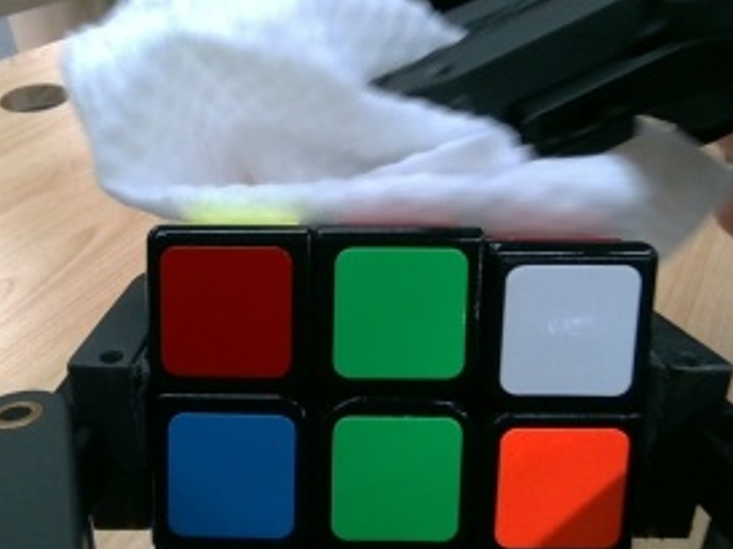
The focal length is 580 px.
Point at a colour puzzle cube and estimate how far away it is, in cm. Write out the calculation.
Position in the image: (397, 427)
Edges: (151, 421), (640, 421)
Apparent size = 640 - 151 = 489 px
Actual size: about 6.2 cm
Distance from the camera = focal length * actual size / apparent size = 580 * 6.2 / 489 = 7.4 cm
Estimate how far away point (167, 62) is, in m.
0.09
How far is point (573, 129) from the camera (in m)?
0.09
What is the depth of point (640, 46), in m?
0.08
